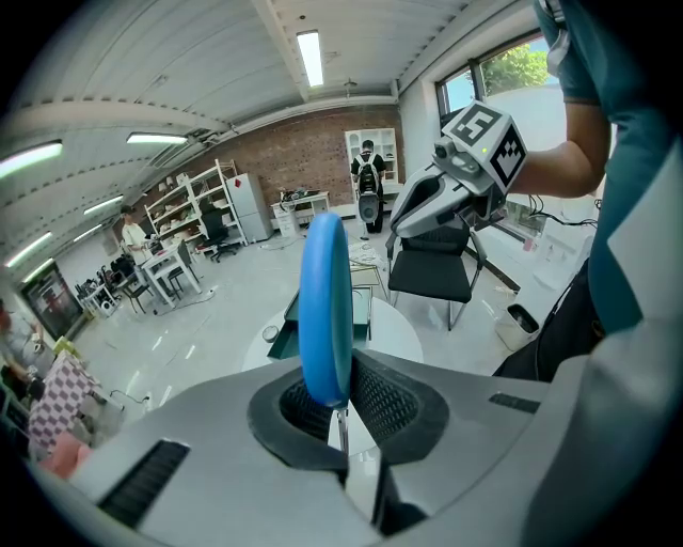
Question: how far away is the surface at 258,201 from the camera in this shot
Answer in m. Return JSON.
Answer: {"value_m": 3.5}

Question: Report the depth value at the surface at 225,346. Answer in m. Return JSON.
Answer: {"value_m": 1.3}

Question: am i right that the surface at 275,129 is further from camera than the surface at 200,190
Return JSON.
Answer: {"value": false}

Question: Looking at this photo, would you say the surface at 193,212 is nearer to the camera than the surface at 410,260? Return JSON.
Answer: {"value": false}

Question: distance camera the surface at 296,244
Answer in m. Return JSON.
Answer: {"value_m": 3.2}

